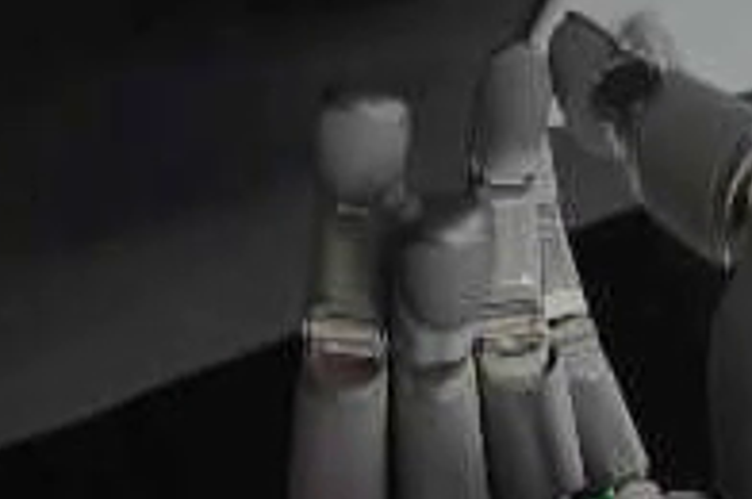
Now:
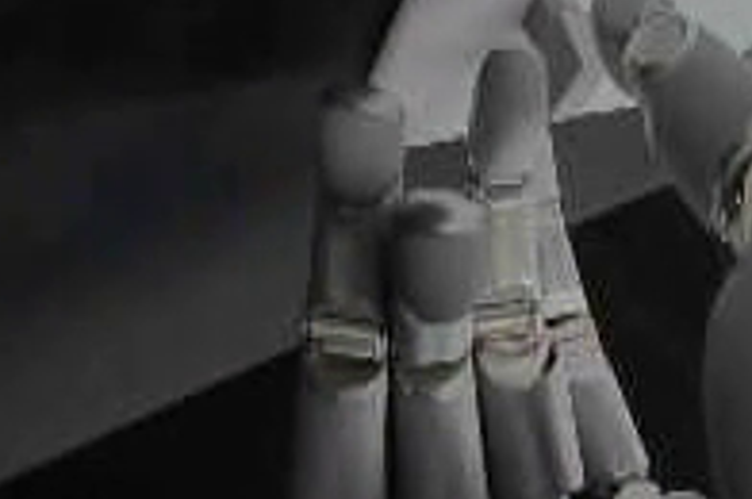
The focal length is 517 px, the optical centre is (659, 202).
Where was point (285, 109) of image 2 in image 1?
[423, 107]
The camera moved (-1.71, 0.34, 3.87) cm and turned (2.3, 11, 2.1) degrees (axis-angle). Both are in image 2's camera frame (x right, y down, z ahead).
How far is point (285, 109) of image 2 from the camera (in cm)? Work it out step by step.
In image 1: (423, 107)
Lens distortion: too large to triangulate
Estimated depth: about 12.1 cm
